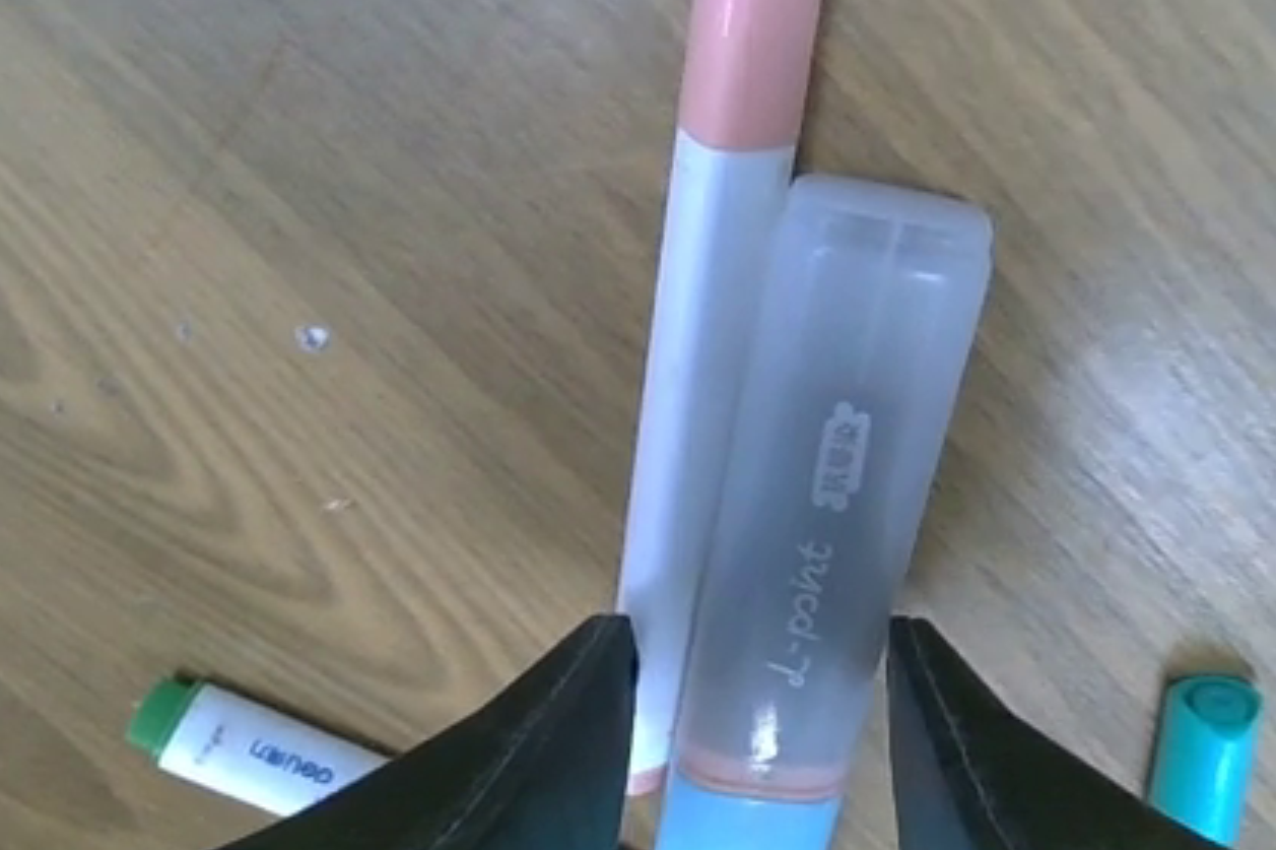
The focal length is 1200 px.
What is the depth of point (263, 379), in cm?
15.0
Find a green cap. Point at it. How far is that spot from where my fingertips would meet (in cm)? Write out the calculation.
Where the fingertips would meet: at (757, 640), depth ≈ 14.9 cm
Green cap: at (169, 702), depth ≈ 17.2 cm
Ahead = object depth − fingertip depth = 17.2 − 14.9 = 2.3 cm
Right of the fingertips ≈ -8.7 cm
Down from the fingertips ≈ 1.2 cm
Total distance = √(ahead² + right² + down²) = √(2.3² + (-8.7)² + 1.2²) = 9.1 cm
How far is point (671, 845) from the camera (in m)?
0.157
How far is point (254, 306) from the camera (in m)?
0.144
